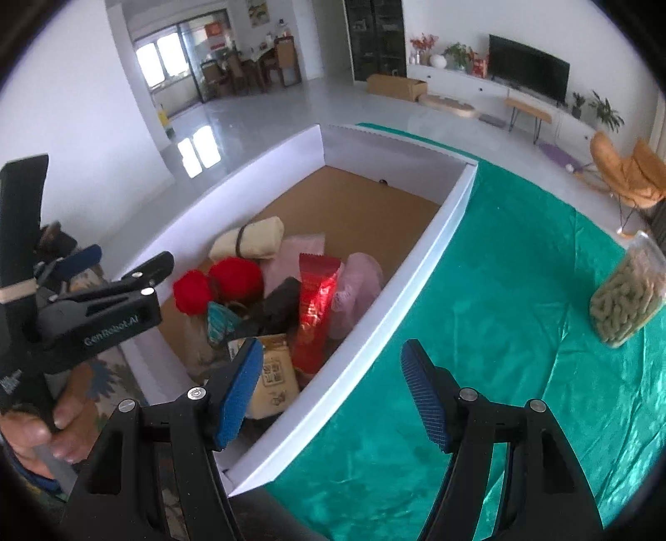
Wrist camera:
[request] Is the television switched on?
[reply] No, the television's screen is dark.
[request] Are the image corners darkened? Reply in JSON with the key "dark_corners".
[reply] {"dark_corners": true}
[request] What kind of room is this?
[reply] It looks like a living room in a home, with a dining area in the background.
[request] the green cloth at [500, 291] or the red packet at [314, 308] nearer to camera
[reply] The red packet
